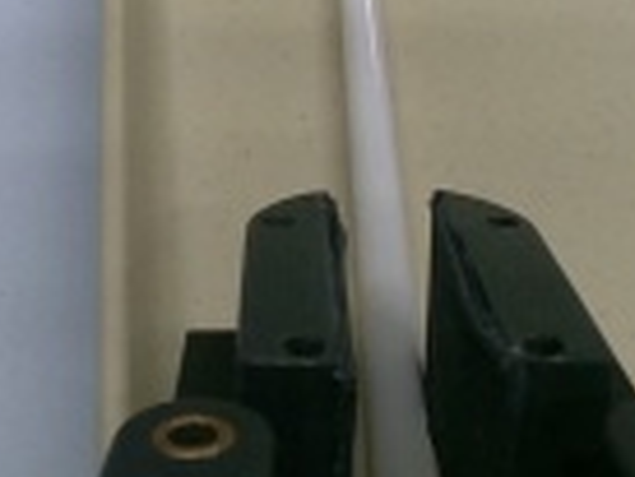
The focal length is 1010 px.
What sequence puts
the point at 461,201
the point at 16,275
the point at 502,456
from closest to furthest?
the point at 502,456, the point at 461,201, the point at 16,275

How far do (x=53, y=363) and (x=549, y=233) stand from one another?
6.4 cm

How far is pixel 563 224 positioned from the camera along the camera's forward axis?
13.1cm

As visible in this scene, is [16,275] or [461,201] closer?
[461,201]

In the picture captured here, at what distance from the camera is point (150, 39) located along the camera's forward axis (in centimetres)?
13.9

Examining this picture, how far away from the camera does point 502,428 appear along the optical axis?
0.076 metres

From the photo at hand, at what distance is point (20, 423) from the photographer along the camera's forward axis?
0.366ft

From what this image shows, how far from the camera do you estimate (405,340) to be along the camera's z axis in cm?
10.1

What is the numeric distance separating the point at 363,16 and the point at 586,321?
7.9 cm

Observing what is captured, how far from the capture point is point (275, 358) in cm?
7.5

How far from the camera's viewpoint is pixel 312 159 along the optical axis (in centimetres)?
13.3

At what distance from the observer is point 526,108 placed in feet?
0.463

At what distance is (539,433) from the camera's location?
0.075 m

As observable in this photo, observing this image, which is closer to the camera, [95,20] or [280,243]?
[280,243]

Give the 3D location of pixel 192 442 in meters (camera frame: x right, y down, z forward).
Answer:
(-0.009, 0.014, 0.071)

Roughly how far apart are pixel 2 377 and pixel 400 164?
0.187ft

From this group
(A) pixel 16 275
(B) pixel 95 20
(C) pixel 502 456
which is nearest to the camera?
(C) pixel 502 456

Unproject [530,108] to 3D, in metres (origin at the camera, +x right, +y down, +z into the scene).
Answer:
(0.030, -0.018, 0.141)

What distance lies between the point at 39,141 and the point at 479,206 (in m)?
0.064

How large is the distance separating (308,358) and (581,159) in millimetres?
74

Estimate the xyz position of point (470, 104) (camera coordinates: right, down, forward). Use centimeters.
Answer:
(2.1, -1.9, 14.1)

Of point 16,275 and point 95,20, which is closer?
point 16,275
